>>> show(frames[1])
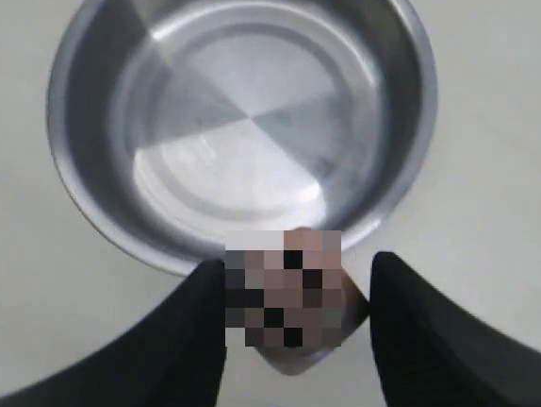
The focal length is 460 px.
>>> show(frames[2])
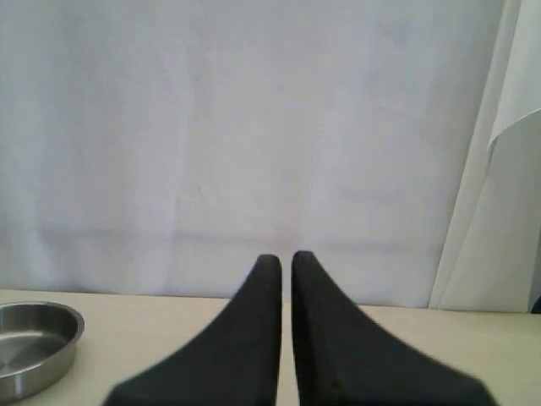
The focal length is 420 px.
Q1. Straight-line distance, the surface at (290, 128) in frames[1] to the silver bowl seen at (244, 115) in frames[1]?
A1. 27 millimetres

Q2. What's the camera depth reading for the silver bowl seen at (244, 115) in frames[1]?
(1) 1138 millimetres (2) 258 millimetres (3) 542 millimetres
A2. 2

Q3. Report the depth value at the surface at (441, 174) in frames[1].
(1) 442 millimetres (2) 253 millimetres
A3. 2

